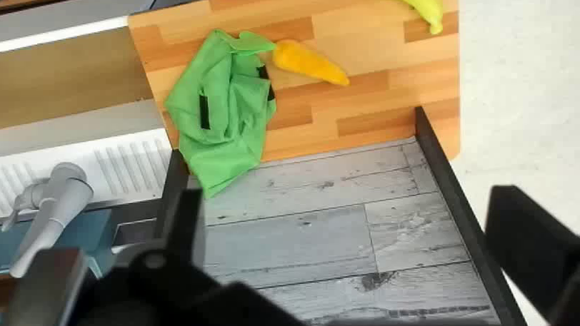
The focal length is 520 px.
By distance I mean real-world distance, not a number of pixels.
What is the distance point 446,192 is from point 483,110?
82.6 cm

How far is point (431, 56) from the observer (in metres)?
0.660

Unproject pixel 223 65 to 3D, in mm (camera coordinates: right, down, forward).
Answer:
(-82, -119, 633)

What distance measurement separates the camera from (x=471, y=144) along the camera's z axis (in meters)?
1.415

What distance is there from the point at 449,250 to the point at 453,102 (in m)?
0.229

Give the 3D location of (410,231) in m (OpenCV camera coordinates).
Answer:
(0.132, 0.075, 0.588)

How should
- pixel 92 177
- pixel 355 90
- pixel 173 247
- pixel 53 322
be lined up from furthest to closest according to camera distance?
pixel 92 177 → pixel 355 90 → pixel 173 247 → pixel 53 322

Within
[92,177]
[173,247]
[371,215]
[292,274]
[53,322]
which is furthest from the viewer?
[92,177]

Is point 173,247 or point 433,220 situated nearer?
point 173,247

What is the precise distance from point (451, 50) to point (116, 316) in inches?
24.40

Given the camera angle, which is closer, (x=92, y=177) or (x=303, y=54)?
(x=303, y=54)

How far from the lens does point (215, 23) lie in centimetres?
62.7

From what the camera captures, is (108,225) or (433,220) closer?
(433,220)

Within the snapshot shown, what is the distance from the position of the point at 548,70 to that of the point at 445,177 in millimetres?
853

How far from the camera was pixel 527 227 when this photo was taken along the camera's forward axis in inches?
5.67

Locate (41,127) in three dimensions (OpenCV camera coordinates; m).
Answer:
(-0.380, -0.055, 0.780)

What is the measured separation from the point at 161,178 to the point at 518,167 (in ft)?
3.515

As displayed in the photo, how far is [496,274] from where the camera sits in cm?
49.9

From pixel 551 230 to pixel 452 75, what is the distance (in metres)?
0.575

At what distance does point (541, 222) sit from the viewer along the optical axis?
0.455ft

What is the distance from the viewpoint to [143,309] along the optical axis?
11.0 cm

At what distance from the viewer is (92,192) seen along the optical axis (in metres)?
0.756

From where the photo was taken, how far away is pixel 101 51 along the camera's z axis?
74.1cm
